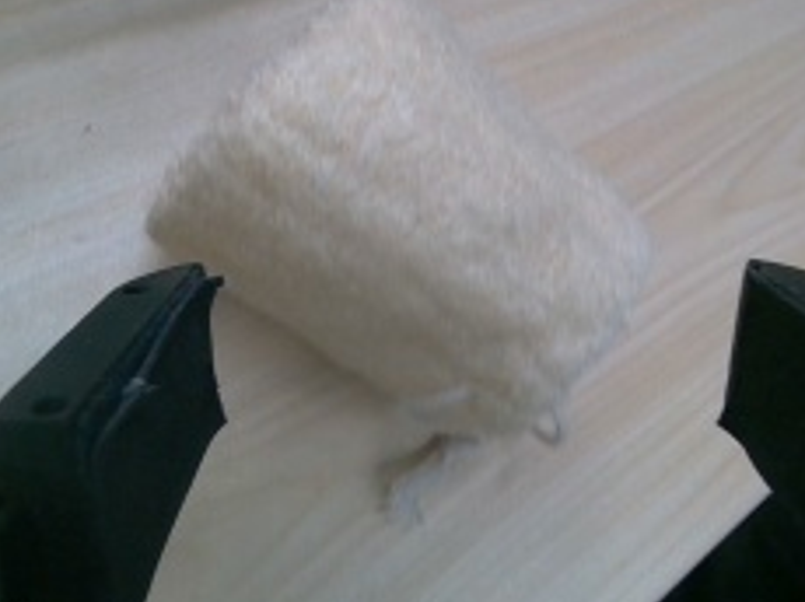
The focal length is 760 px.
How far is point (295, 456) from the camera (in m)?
0.16
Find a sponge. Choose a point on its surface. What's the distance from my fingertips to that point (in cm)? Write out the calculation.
Where the fingertips would meet: pixel (468, 306), depth ≈ 11.2 cm
Sponge: pixel (397, 218), depth ≈ 11.7 cm
Forward = object depth - fingertip depth = 11.7 - 11.2 = 0.5 cm
Right of the fingertips ≈ -1.0 cm
Down from the fingertips ≈ -1.3 cm
Total distance = √(forward² + right² + down²) = √(0.5² + (-1.0)² + (-1.3)²) = 1.7 cm
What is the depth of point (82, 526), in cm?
6.6
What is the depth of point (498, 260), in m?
0.12
